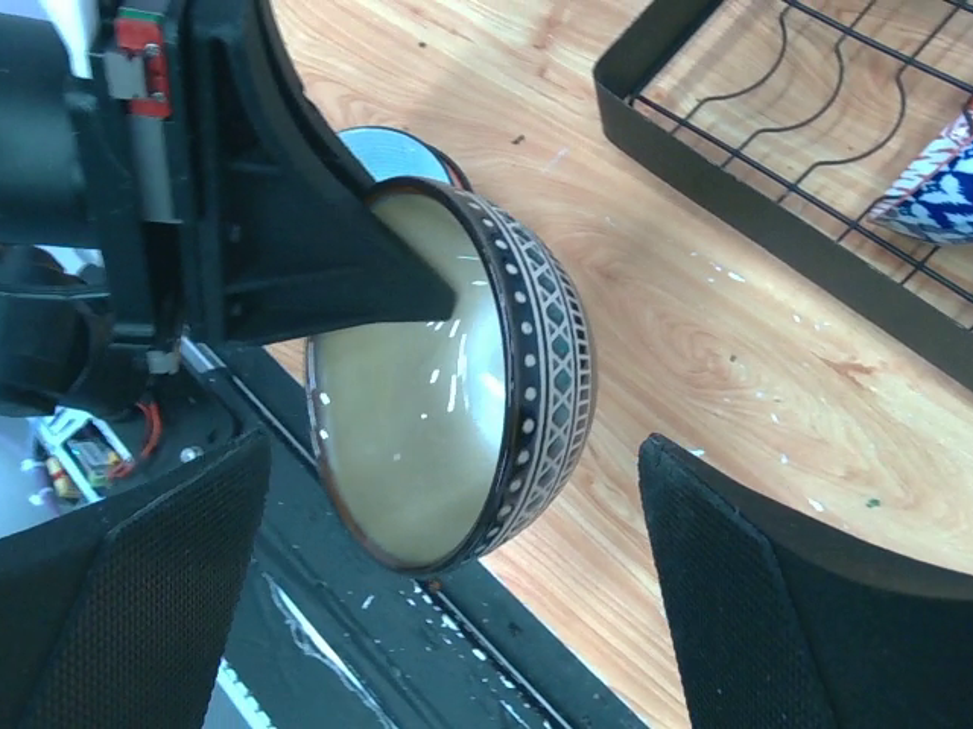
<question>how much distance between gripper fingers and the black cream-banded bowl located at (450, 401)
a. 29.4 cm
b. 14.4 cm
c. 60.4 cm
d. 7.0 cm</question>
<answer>d</answer>
